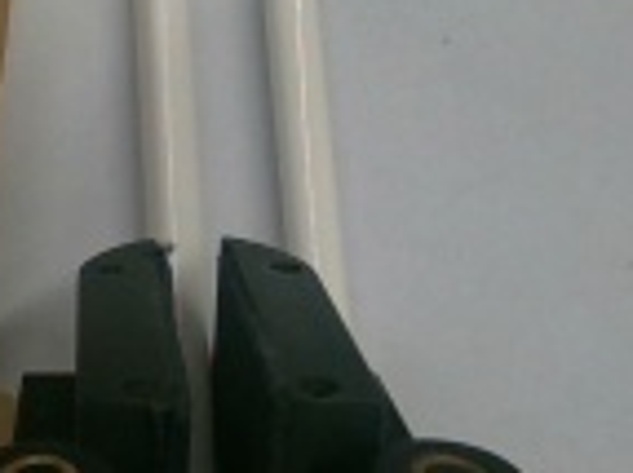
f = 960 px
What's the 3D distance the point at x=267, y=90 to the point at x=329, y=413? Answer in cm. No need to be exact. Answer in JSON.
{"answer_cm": 7}
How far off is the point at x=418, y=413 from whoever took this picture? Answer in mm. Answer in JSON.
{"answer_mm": 118}
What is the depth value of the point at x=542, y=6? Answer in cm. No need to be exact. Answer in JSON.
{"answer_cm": 15}
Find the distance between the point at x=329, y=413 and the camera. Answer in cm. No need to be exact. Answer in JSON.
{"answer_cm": 8}
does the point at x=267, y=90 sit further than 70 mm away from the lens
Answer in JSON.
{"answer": true}
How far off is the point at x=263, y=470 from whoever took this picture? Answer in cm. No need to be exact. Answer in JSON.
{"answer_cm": 8}
